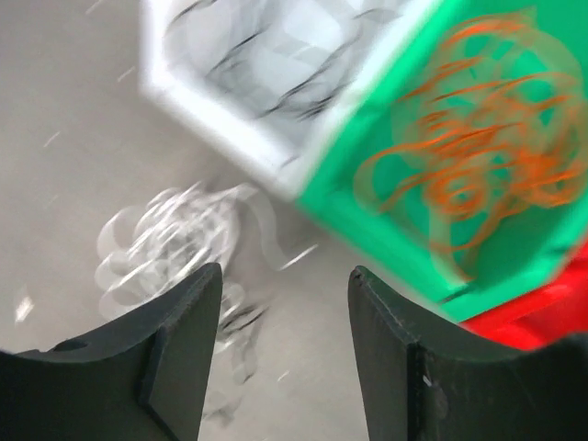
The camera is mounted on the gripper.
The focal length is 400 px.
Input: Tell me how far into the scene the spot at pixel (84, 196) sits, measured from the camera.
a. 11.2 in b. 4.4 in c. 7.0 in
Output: a.
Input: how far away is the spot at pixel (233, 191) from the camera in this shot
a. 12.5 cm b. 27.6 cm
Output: b.
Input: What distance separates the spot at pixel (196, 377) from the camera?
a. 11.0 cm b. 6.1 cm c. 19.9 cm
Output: a.
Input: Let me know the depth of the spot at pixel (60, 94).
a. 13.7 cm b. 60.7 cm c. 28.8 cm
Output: c.
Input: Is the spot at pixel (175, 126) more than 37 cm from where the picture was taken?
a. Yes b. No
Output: b.
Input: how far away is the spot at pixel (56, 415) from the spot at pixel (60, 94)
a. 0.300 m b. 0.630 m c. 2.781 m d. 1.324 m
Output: a.
